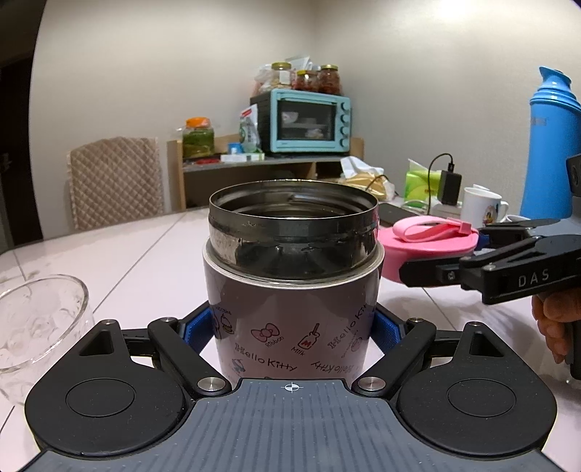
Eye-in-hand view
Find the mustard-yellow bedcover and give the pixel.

no mustard-yellow bedcover in this image

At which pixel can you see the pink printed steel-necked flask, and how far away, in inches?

<291, 291>, 3.4 inches

